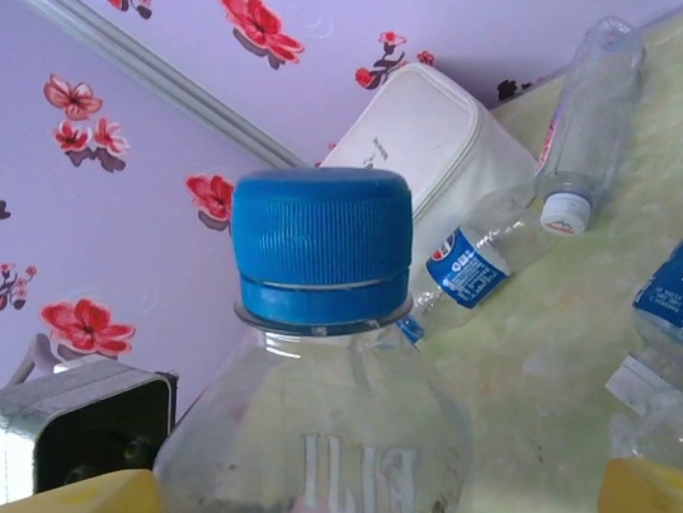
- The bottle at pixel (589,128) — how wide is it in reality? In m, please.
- 0.059 m.
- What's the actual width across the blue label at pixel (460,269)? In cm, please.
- 5.3 cm.
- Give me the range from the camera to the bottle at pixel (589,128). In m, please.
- 0.358 m.
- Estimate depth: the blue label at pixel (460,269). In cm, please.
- 38.5 cm.
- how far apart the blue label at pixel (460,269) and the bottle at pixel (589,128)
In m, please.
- 0.138 m.
